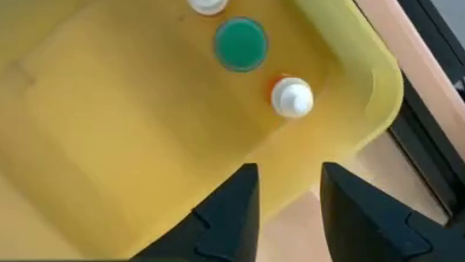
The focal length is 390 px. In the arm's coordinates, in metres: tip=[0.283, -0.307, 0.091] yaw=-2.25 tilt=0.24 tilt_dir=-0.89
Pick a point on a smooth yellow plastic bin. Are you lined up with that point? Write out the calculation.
Smooth yellow plastic bin: pixel (72, 119)
Spot straight below the gripper: (271, 132)
Gap right in the image ≈ -0.102 m
Gap up in the image ≈ 0.007 m
Image right, in the arm's axes = (cos(yaw), sin(yaw)) = (cos(-2.25), sin(-2.25)) = (-0.628, -0.778)
Image up, in the arm's axes = (-sin(yaw), cos(yaw)) = (0.778, -0.628)
Move = gap right × image right + gap up × image up = -0.102 × (-0.628, -0.778) + 0.007 × (0.778, -0.628) = (0.070, 0.075) m
Target = tip + move = (0.283, -0.307) + (0.070, 0.075) = (0.353, -0.232) m
Length of the move = √(0.070² + 0.075²) = 0.103 m
Lined up (within 0.02 m)? 0.103 ≥ 0.02, so no
